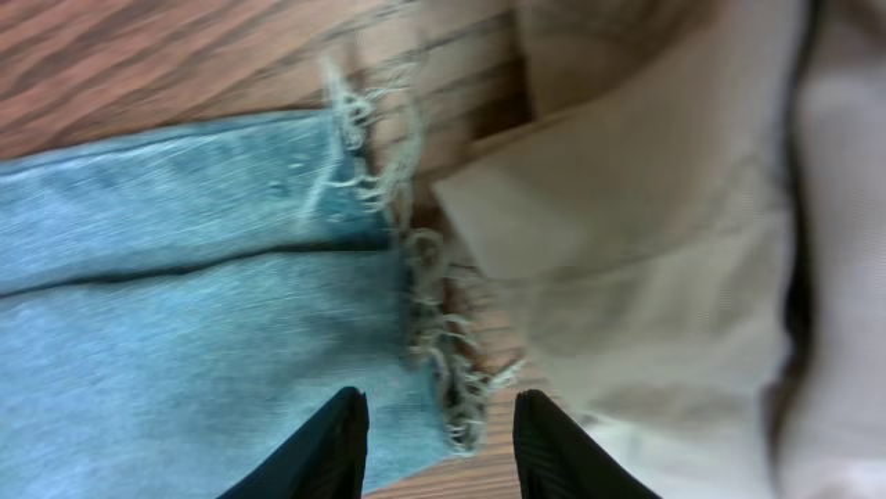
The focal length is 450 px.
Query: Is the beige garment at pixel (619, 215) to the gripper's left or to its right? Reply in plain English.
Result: To center on the beige garment at pixel (619, 215), the arm must translate right.
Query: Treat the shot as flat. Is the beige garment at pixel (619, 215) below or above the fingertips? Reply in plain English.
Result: In the shot, the beige garment at pixel (619, 215) is above the fingertips.
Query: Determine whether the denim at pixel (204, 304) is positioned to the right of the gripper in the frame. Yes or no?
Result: no
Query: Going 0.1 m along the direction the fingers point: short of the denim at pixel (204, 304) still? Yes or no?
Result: no
